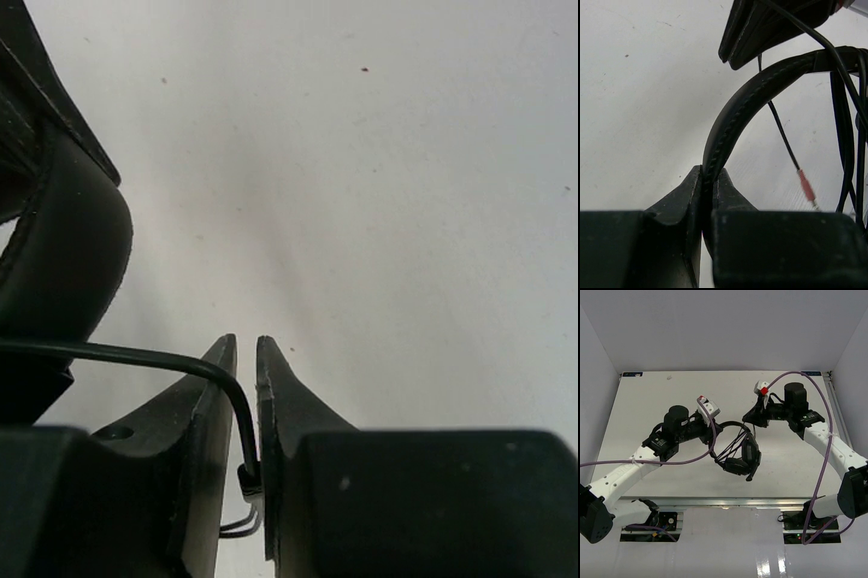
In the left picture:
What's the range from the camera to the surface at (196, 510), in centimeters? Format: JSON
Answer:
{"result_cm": 7}
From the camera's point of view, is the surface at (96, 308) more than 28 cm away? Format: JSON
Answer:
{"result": false}
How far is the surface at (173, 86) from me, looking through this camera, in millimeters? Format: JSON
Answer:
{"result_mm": 501}
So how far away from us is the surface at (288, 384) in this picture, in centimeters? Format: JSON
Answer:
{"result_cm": 10}
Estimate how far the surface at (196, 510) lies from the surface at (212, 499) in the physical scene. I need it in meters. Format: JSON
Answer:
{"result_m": 0.03}
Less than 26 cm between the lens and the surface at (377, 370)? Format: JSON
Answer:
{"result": false}
